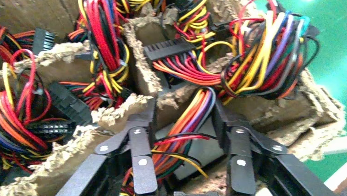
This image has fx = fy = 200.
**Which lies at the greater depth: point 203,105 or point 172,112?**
point 172,112

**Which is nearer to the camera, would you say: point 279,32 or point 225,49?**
point 279,32

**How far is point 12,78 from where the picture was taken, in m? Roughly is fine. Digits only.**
0.15

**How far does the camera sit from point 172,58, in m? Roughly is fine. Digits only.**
0.17

